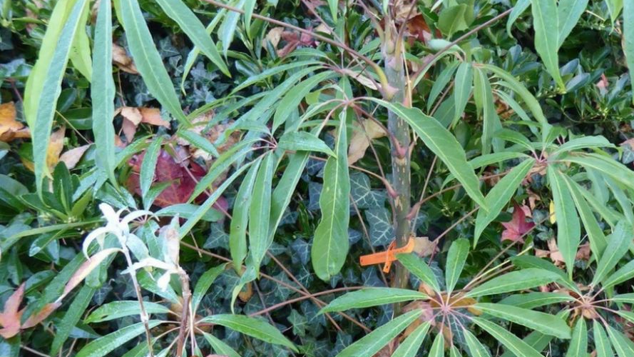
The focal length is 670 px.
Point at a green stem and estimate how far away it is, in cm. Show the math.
Pixel: (398, 147)
Edges: (389, 20), (402, 285)
Size in pixels = sqrt((402 - 389)**2 + (285 - 20)**2) = 265 px
Actual size ~ 29.1 cm
Distance = focal length * actual size / size in pixels = 670 * 29.1 / 265 = 73.6 cm
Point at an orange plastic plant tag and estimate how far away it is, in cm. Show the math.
Pixel: (388, 255)
Edges: (361, 265), (415, 243)
Size in pixels = sqrt((415 - 361)**2 + (265 - 243)**2) = 58 px
Actual size ~ 6.4 cm
Distance = focal length * actual size / size in pixels = 670 * 6.4 / 58 = 73.9 cm
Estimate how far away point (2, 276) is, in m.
0.808
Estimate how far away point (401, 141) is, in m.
0.727
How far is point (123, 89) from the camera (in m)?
0.997
